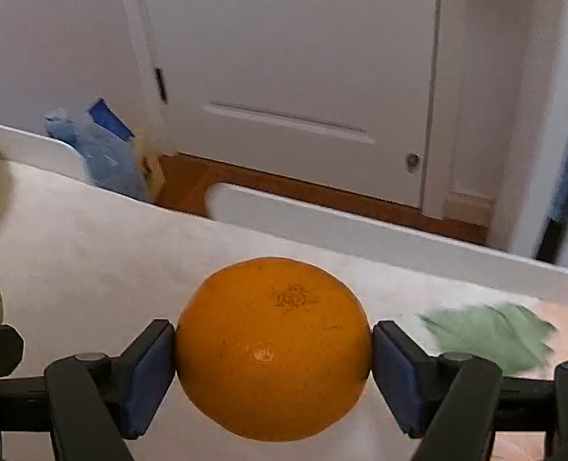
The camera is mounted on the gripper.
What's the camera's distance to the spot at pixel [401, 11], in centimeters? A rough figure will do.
Maybe 106 centimeters.
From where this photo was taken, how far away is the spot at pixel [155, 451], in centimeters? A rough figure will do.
Roughly 23 centimeters.
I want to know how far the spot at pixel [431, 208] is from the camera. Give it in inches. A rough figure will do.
Close to 54 inches.
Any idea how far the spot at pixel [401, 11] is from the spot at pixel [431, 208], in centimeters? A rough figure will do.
They're about 53 centimeters apart.
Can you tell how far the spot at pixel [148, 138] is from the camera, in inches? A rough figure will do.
About 63 inches.
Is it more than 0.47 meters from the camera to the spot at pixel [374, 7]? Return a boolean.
true
